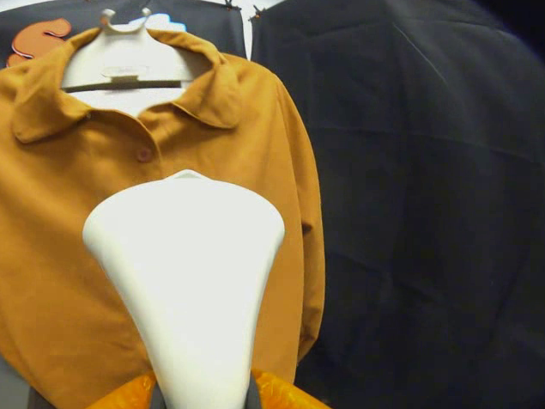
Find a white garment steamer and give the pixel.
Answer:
(188,272)

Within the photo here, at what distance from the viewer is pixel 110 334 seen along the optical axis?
0.22 m

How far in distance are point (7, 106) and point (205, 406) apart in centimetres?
33.8

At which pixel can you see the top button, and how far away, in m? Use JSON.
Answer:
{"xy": [144, 155], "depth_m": 0.249}

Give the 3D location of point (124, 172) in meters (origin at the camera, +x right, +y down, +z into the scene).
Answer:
(-0.139, -0.040, 0.243)

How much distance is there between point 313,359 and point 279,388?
0.86m

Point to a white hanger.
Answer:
(122, 66)

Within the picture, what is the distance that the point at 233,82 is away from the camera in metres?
0.30

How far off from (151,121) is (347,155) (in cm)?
63.1

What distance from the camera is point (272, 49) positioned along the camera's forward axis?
3.240ft

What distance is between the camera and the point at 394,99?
665 millimetres

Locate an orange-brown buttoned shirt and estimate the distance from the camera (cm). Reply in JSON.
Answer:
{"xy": [38, 255], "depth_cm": 19.7}

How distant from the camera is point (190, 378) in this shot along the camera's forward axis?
88mm

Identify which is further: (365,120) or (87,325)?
(365,120)

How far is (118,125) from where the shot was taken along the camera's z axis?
0.23 meters

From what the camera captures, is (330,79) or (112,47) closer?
(112,47)

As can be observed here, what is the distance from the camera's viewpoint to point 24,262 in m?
0.19

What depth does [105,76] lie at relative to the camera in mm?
236

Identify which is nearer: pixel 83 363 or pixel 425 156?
pixel 83 363

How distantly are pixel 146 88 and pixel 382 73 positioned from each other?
68.0 cm

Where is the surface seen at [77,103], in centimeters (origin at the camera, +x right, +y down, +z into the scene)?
(-17.4, -12.3, 20.7)
